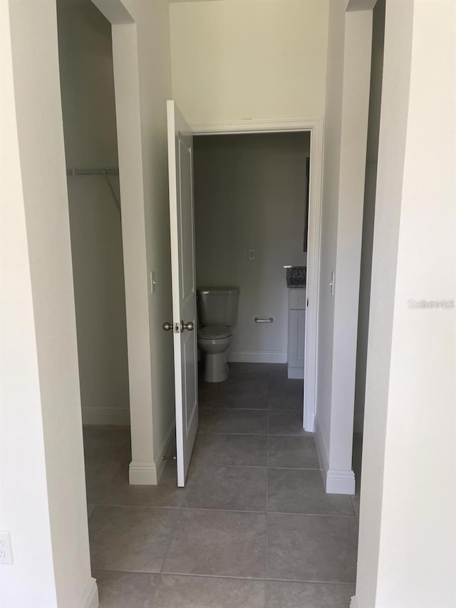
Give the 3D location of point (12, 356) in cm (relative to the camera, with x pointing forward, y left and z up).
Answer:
(121, 59, -14)

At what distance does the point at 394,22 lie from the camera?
3.79 ft

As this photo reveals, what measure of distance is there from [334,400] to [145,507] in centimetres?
110

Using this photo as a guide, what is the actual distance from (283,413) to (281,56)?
2374 millimetres

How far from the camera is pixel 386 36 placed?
3.99 feet

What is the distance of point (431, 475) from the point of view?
1.20 metres

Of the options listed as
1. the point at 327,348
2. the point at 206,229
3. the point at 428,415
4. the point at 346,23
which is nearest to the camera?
the point at 428,415

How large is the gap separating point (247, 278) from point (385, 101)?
3139 mm

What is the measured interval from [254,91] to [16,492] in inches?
94.9

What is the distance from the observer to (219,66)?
2645mm

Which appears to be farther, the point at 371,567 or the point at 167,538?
the point at 167,538

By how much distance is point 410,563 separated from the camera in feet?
4.10

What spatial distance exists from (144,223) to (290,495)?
159cm

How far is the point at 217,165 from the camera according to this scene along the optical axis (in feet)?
13.8

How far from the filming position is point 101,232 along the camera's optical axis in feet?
9.42

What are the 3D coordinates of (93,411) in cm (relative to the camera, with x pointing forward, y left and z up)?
(310, 94, -76)

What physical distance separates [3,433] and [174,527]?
1.13 metres

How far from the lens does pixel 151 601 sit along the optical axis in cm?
167

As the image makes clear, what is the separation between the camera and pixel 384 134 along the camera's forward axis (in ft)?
4.04

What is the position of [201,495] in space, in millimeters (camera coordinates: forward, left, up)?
(2316, 140, -1005)

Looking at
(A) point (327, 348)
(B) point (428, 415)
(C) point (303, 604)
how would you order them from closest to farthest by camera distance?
1. (B) point (428, 415)
2. (C) point (303, 604)
3. (A) point (327, 348)

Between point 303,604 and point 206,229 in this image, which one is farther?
point 206,229

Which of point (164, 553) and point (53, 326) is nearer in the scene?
point (53, 326)
